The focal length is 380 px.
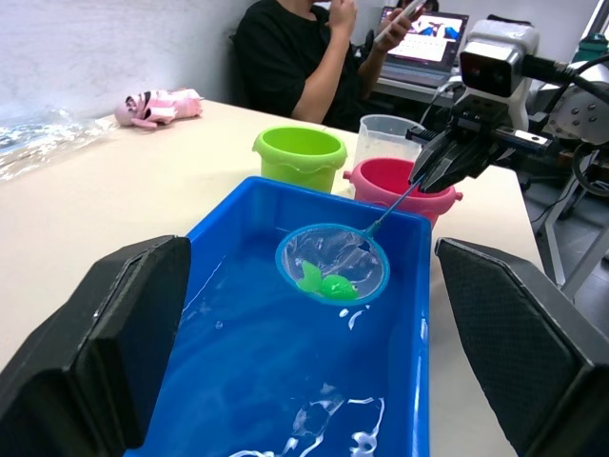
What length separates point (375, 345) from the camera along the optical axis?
0.304m

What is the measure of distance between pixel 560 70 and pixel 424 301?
207 mm

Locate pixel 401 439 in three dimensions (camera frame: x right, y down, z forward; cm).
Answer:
(5.3, 11.2, 19.5)

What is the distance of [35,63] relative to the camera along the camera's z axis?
0.577 metres

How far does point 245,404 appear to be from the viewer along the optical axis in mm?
256

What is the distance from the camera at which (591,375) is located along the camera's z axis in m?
0.055

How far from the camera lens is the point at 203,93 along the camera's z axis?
943 millimetres

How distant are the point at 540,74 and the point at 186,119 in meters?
0.696

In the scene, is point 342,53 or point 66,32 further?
point 342,53

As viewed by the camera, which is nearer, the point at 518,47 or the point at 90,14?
the point at 518,47

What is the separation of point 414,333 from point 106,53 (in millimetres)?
738

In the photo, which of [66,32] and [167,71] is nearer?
[66,32]

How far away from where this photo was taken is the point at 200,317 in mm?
309

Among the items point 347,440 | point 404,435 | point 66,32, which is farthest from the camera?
point 66,32

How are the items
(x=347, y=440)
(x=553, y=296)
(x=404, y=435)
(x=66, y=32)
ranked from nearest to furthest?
(x=553, y=296)
(x=404, y=435)
(x=347, y=440)
(x=66, y=32)

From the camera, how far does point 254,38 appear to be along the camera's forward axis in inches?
37.07

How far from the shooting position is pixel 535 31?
0.270 metres

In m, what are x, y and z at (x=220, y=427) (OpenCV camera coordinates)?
(-0.053, 0.130, 0.240)

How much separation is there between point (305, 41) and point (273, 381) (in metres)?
0.948

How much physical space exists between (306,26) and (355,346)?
0.940 metres

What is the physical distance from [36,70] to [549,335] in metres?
0.742

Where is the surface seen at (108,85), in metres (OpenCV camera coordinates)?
(-0.370, -0.273, 0.706)

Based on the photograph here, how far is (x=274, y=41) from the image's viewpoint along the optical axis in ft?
3.127
